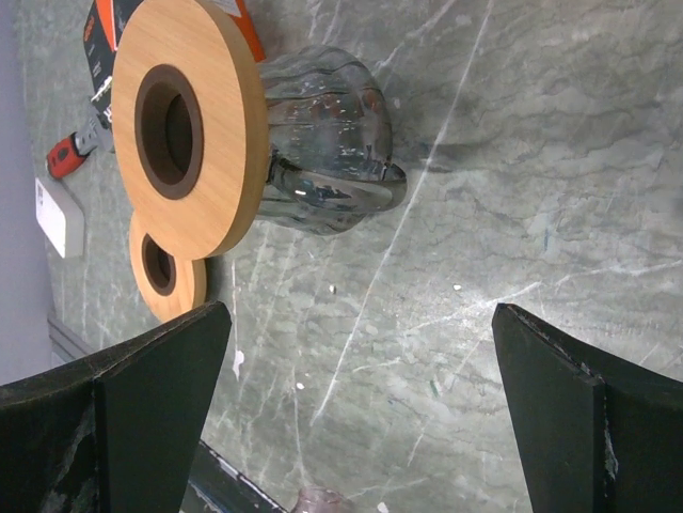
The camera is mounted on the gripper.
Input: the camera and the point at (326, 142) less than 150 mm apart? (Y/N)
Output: N
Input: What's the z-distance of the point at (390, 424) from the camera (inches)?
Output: 12.1 in
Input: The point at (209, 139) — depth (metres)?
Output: 0.199 m
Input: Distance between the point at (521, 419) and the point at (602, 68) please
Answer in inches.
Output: 6.0 in
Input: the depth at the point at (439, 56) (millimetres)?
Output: 235 mm
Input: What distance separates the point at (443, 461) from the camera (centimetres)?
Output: 28.2 cm
